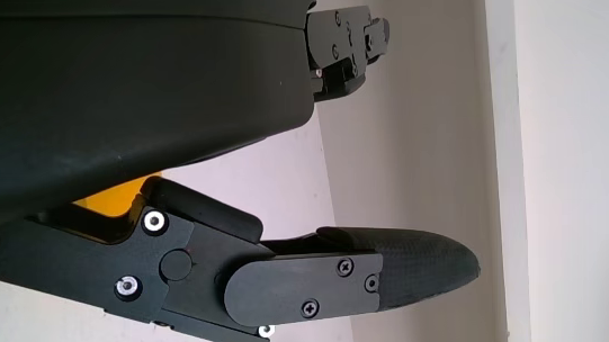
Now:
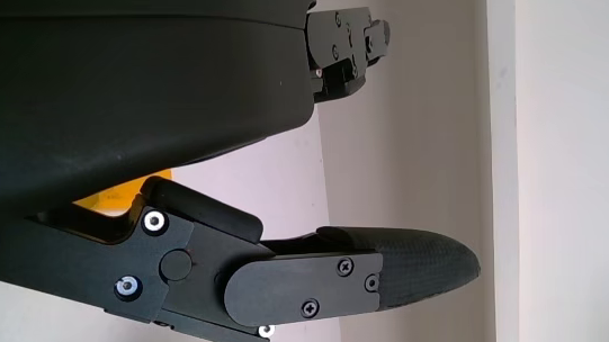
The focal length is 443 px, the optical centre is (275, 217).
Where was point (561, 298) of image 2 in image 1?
[571, 277]
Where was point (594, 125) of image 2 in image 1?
[600, 100]
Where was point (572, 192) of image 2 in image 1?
[579, 170]
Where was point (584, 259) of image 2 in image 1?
[594, 237]
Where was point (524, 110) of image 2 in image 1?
[526, 89]
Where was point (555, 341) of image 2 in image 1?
[567, 320]
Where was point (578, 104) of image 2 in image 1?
[582, 79]
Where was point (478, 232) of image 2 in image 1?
[485, 215]
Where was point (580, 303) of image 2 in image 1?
[591, 281]
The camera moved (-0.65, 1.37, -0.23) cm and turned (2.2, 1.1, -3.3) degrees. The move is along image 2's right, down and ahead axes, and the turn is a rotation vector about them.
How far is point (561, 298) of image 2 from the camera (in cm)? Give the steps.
Same point in image 1: (571, 277)
Lens distortion: small
Without the rotation = (571, 277) rotated by (-2.2, -1.1, 3.3) degrees = (556, 310)
Disparity in y = 310 - 298 = 12 px
Pixels from centre = 310 - 217 = 93 px
Depth = (focal length · move down - pixels from centre · move ahead) / disparity = (443 · 1.37 - 93 · (-0.23)) / 12 = (606.91 - (-21.39)) / 12 = 628.3 / 12 = 52.4 cm
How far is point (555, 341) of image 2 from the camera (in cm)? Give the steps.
Same point in image 1: (567, 320)
Lens distortion: small
Without the rotation = (567, 320) rotated by (-2.2, -1.1, 3.3) degrees = (551, 353)
Disparity in y = 353 - 341 = 12 px
Pixels from centre = 353 - 217 = 136 px
Depth = (focal length · move down - pixels from centre · move ahead) / disparity = (443 · 1.37 - 136 · (-0.23)) / 12 = (606.91 - (-31.28)) / 12 = 638.19 / 12 = 53.2 cm
